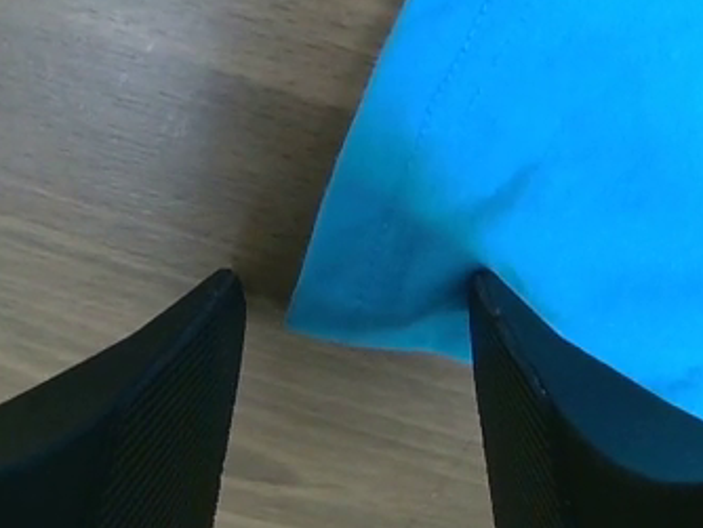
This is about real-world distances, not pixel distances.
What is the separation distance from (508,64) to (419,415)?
0.074 metres

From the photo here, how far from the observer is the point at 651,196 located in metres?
0.142

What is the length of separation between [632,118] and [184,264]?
0.083 metres

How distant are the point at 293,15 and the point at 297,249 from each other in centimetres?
4.2

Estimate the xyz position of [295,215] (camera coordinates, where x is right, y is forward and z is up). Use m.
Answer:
(-0.010, 0.147, 0.009)

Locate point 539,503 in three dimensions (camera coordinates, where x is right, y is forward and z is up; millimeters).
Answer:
(18, 82, -23)

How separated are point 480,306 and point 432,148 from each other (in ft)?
0.093

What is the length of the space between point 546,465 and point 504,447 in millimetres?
27

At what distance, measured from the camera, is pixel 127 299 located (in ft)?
0.516

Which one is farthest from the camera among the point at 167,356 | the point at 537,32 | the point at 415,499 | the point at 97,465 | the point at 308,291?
the point at 415,499

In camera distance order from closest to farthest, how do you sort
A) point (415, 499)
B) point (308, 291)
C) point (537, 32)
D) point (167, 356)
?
point (167, 356) → point (537, 32) → point (308, 291) → point (415, 499)

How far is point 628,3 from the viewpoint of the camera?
4.96 inches

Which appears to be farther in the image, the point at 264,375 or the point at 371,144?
the point at 264,375

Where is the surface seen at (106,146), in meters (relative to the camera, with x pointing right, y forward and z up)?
(-0.042, 0.142, 0.020)

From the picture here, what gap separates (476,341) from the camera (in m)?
0.138

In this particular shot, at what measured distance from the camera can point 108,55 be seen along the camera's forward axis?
0.134 metres

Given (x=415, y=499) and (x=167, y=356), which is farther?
(x=415, y=499)

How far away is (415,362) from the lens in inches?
6.37

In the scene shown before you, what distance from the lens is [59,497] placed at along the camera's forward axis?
71mm

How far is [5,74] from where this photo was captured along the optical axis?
137 millimetres

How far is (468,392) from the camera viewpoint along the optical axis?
0.541 ft

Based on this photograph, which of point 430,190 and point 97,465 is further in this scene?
point 430,190
